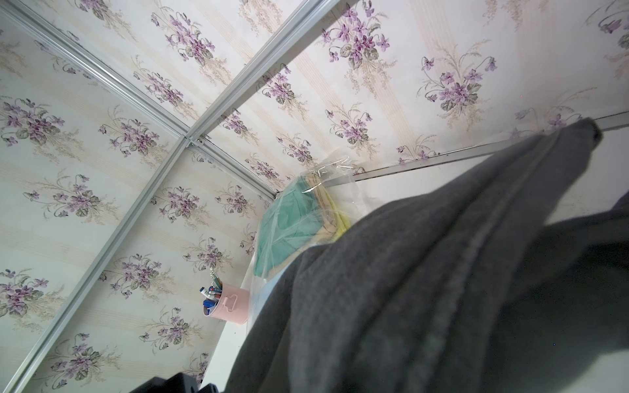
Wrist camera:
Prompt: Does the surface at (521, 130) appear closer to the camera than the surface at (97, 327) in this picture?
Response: yes

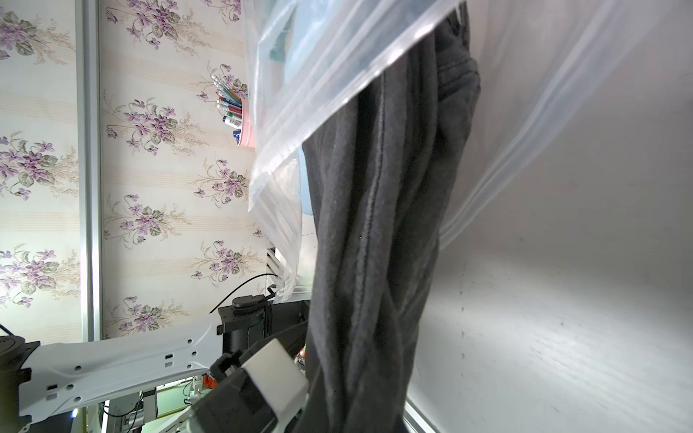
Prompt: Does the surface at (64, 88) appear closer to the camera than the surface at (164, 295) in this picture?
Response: yes

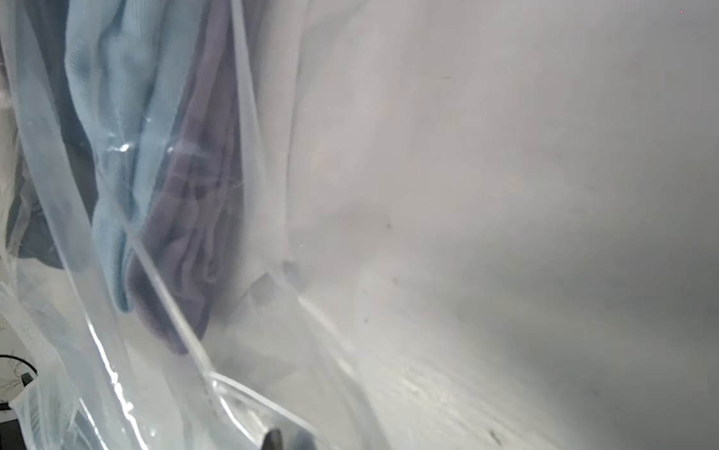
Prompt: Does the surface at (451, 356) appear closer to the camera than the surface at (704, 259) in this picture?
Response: no

